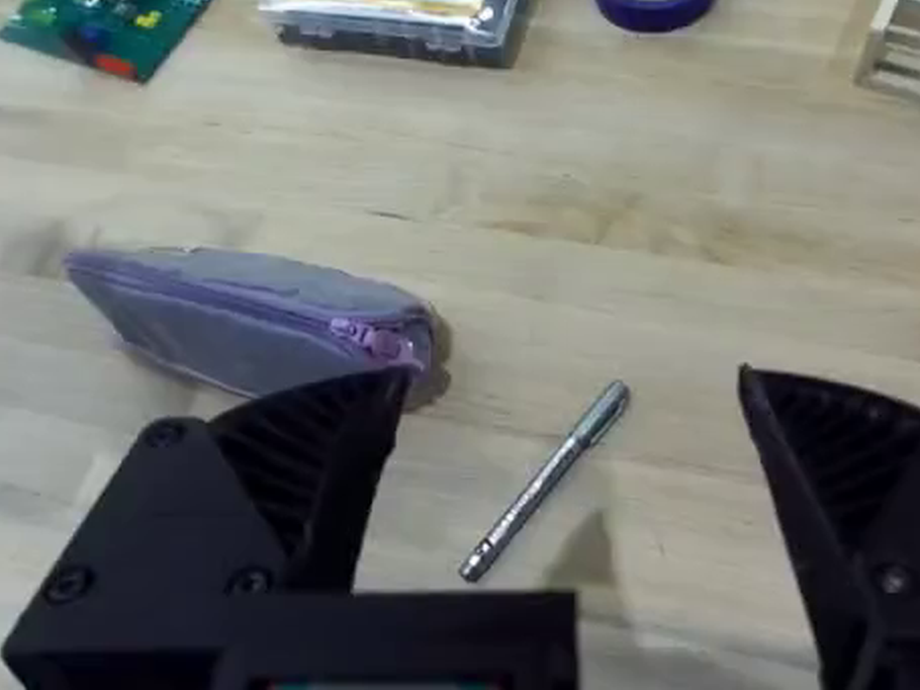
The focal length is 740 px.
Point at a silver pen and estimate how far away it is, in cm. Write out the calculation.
Position in the image: (605, 409)
Edges: (463, 577), (626, 386)
Size in pixels = sqrt((626 - 463)^2 + (577 - 386)^2) = 251 px
Physical size: about 14.1 cm
Depth = focal length * physical size / size in pixels = 740 * 14.1 / 251 = 41.6 cm
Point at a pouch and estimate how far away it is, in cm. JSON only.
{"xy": [255, 322], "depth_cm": 39.0}
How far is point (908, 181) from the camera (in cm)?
48.9
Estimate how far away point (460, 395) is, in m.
0.46
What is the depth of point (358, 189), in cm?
53.0
